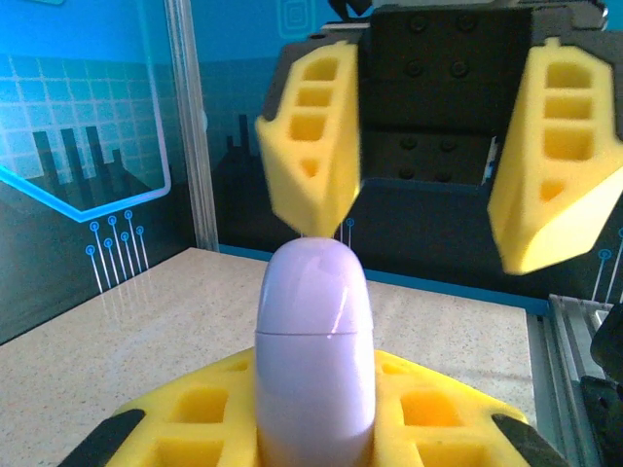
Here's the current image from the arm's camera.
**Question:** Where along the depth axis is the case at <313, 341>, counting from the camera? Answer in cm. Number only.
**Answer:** 5.5

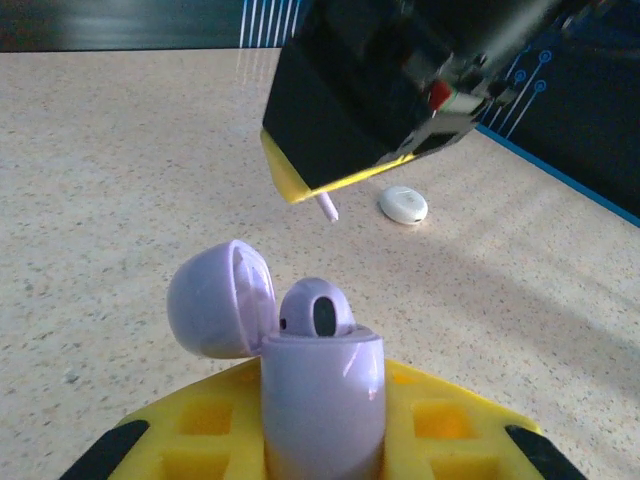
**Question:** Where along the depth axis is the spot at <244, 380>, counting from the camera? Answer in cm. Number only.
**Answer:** 7.3

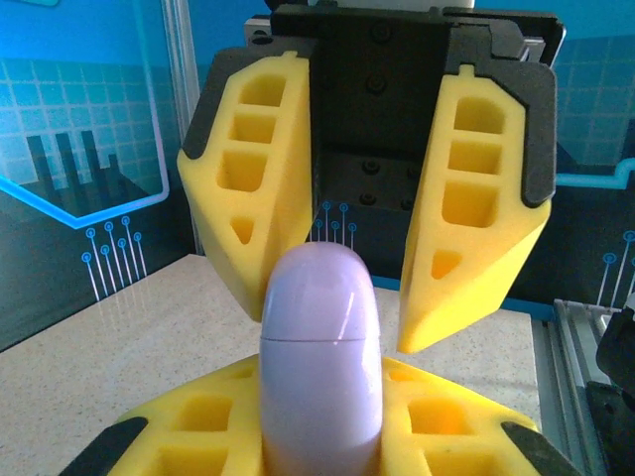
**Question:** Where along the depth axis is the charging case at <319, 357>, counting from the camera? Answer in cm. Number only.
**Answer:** 5.4

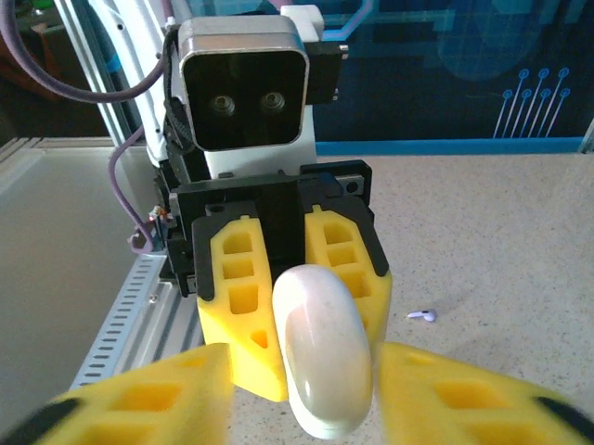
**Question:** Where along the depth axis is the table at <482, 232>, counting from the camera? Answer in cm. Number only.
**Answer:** 55.1

